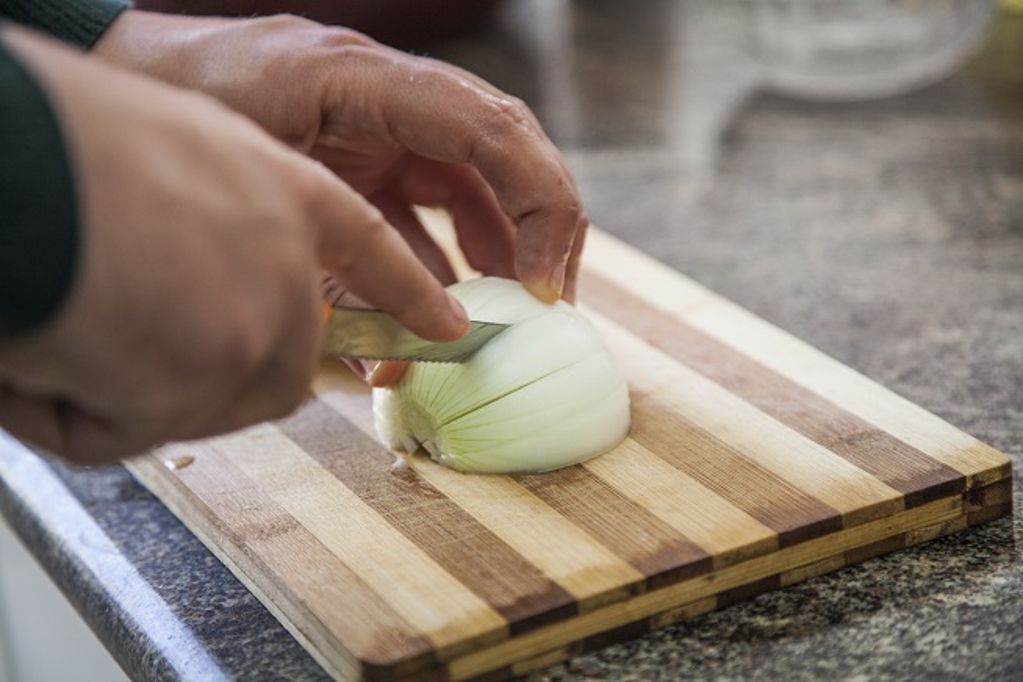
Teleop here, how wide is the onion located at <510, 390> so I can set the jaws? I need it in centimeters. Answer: about 8.1 centimeters
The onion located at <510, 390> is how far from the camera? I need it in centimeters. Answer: about 66.7 centimeters
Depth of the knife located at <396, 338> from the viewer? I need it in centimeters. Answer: about 64.0 centimeters
